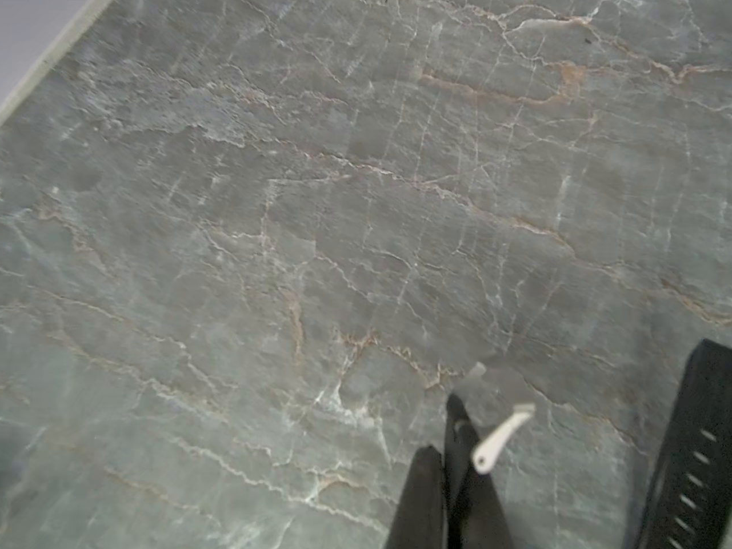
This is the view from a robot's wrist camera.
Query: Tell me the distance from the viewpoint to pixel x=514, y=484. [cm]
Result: Around 13.6 centimeters.
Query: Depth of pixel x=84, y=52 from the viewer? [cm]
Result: Roughly 21.8 centimeters from the viewpoint.
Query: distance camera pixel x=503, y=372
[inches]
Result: Looks like 5.6 inches.
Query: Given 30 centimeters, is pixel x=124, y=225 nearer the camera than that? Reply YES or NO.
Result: YES
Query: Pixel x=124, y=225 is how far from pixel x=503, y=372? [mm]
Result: I get 175 millimeters.
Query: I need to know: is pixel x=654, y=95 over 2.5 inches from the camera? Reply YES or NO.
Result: YES
